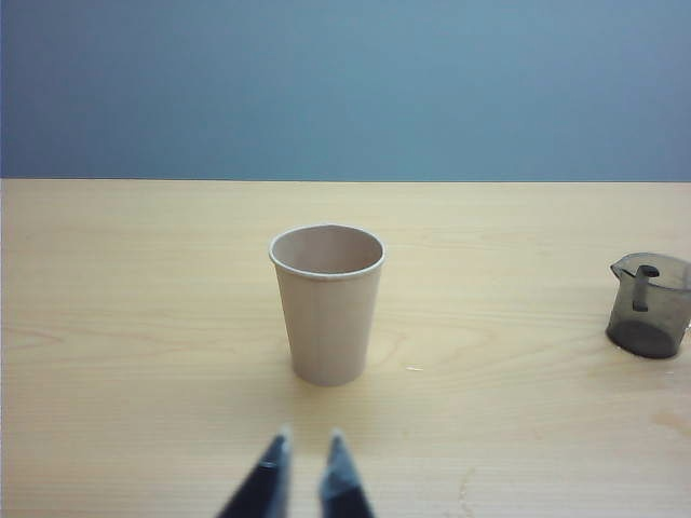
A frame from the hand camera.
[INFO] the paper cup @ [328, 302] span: 111 mm.
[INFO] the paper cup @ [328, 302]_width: 59 mm.
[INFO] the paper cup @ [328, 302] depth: 294 mm.
